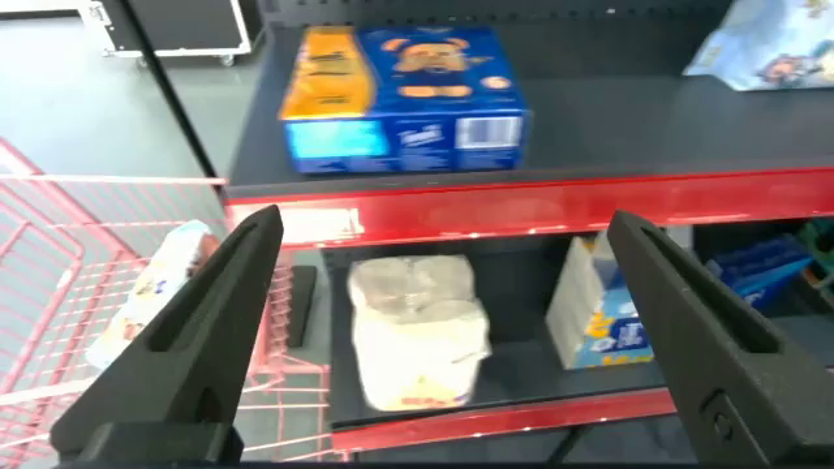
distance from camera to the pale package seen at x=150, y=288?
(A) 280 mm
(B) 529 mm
B

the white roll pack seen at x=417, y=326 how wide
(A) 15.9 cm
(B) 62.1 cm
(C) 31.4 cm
A

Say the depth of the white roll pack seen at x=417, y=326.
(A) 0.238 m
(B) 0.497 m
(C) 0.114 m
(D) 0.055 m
B

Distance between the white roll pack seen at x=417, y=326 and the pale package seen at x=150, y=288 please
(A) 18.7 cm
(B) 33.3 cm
B

